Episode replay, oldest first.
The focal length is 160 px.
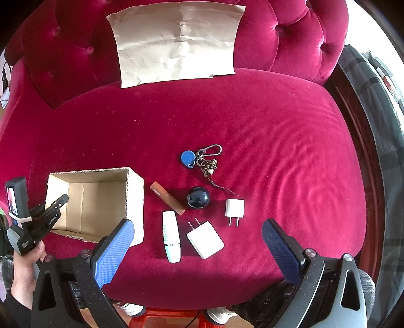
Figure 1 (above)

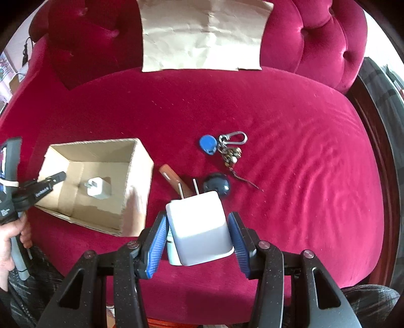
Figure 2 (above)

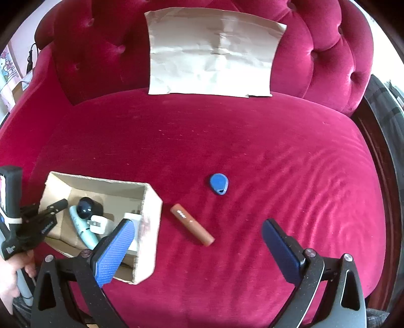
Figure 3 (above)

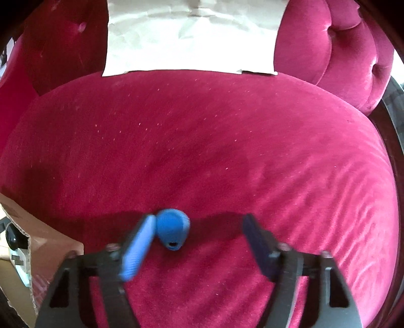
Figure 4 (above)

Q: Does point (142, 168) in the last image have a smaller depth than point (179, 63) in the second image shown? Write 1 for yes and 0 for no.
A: 1
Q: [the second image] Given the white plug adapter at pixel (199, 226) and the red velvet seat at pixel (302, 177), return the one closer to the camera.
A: white plug adapter
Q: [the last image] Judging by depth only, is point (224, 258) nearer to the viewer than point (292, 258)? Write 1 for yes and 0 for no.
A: 0
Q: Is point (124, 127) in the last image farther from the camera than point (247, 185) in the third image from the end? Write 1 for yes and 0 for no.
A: 0
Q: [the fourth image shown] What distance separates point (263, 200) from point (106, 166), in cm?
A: 15.4
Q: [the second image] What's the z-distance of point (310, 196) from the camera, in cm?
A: 19.8
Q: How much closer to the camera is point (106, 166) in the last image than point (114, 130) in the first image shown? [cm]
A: 18.0
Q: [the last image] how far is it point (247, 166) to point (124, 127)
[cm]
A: 13.7
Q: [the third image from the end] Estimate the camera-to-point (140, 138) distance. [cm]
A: 25.9
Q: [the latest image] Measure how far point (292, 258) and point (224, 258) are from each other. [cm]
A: 5.9
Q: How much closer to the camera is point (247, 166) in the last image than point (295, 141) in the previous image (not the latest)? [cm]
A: 12.3
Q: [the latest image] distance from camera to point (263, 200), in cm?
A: 12.6
